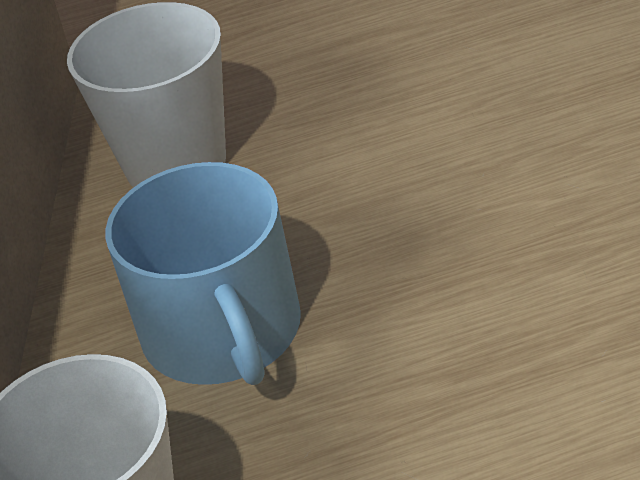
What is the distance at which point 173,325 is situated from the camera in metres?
0.68

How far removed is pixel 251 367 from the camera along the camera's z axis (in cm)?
65.2

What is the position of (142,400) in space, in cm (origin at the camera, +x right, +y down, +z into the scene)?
(-8.0, 7.2, 60.9)

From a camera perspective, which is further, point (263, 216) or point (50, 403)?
point (263, 216)

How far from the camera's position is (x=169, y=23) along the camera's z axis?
0.83 metres

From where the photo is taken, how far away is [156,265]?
0.75m

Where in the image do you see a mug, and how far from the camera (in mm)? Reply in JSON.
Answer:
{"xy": [205, 303], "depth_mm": 668}

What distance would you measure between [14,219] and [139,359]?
10.9 cm

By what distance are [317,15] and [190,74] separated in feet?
0.70

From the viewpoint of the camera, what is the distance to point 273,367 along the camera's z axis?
71.0 centimetres

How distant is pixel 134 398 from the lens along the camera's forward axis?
613 millimetres

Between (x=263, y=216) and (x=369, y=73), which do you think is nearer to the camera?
(x=263, y=216)

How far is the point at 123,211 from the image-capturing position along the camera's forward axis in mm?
707

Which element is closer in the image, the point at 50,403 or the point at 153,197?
the point at 50,403

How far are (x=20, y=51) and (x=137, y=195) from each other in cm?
15.1

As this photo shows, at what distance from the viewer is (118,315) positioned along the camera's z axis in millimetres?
756

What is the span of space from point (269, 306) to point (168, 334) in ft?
0.17

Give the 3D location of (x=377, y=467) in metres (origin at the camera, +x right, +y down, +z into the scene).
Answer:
(0.028, 0.109, 0.651)
